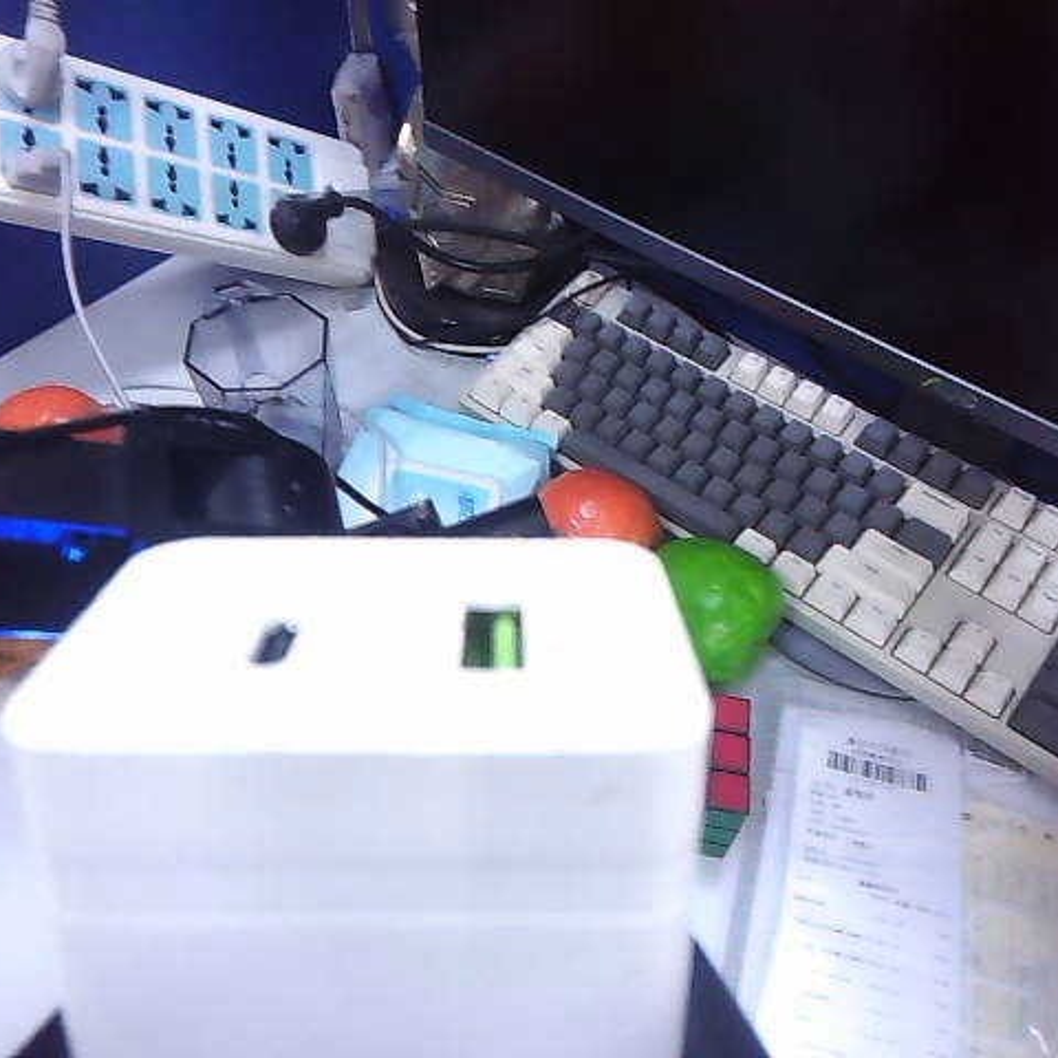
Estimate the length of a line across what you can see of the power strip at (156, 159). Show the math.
Physical span ≈ 10.4 cm
Edge pixels: (140, 247), (171, 87)
Span in the image = √((171 − 140)² + (247 − 87)²) = 163 px
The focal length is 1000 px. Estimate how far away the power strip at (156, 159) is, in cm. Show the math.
Depth = focal length × physical span / span in the image = 1000 × 10.4 / 163 = 63.8 cm
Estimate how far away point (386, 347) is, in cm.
70.7
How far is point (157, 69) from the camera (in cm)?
68.3
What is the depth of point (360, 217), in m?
0.72
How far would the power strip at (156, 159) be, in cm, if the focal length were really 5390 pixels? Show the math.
Depth = focal length × physical span / span in the image = 5390 × 10.4 / 163 = 343.9 cm
